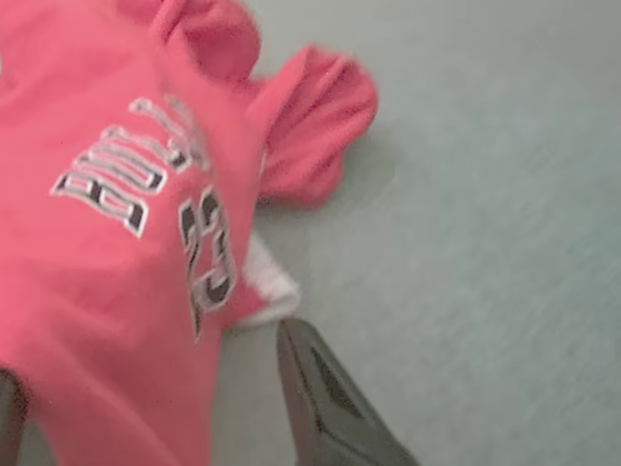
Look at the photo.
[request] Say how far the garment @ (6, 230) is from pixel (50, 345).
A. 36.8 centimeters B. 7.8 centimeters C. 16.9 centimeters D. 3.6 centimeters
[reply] D.
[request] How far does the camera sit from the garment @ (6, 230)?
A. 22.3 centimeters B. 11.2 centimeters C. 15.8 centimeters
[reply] B.
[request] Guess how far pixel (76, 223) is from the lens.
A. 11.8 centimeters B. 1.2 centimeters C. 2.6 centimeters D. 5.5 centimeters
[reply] A.
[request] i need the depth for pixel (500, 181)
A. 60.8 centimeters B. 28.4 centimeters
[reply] B.
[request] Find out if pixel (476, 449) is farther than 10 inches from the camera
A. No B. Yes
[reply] A.
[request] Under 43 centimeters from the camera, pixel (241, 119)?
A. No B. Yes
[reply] B.
